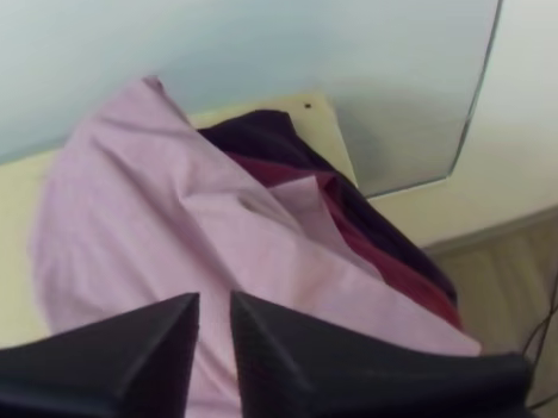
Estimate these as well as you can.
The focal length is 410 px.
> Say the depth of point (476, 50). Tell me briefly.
Depth: 50.7 centimeters.
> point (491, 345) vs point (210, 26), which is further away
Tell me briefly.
Farther: point (491, 345)
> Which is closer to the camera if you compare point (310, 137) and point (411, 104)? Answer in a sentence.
Point (310, 137) is the nearer one.
